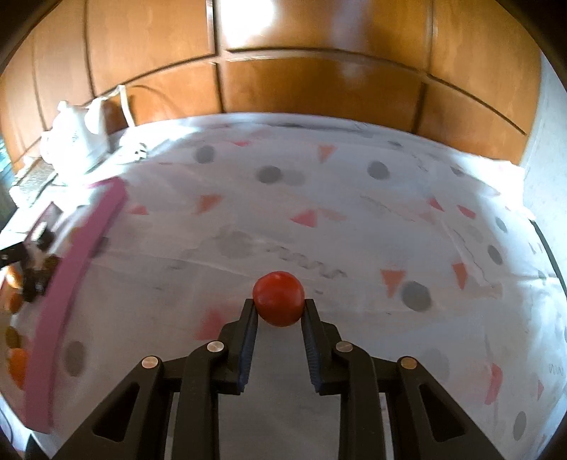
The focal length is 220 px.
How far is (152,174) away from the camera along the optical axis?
0.252 m

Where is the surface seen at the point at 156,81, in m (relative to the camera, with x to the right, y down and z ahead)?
(-0.264, -0.354, 0.311)

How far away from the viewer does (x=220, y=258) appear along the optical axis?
0.171 meters

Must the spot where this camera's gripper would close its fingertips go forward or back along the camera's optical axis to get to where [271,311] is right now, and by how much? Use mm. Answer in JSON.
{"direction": "back", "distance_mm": 20}

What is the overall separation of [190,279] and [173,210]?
9.6 cm

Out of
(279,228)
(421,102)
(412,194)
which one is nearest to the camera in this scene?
(279,228)

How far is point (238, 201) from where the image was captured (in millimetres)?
220

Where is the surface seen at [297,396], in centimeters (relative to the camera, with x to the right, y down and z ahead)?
(1.1, 8.6, 10.2)

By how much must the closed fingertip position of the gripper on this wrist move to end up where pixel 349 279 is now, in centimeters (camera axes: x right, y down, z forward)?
(5.2, -1.2, 2.8)

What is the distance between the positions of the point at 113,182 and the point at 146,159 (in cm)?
11.5

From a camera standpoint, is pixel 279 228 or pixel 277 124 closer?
pixel 279 228

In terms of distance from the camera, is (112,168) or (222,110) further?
(222,110)

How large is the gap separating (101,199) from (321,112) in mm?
381

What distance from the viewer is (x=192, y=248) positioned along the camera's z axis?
0.177 m

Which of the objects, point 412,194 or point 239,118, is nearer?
point 412,194

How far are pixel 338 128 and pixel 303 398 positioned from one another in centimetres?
39.9

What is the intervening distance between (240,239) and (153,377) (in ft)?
0.460

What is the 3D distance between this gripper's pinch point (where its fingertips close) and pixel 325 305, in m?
0.034

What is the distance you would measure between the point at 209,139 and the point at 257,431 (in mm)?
389

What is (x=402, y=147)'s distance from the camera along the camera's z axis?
1.030ft

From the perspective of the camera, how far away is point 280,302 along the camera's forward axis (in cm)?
10.8

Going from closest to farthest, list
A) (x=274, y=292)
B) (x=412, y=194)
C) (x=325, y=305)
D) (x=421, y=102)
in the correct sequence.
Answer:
(x=274, y=292), (x=325, y=305), (x=412, y=194), (x=421, y=102)

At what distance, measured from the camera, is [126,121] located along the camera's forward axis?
375 millimetres

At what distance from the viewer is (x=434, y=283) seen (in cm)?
15.1

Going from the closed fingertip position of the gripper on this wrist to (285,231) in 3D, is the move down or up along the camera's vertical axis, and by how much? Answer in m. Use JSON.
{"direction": "up", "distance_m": 0.049}

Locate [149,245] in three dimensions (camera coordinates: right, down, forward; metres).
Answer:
(-0.120, -0.001, 0.177)

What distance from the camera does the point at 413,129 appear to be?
1.084 ft
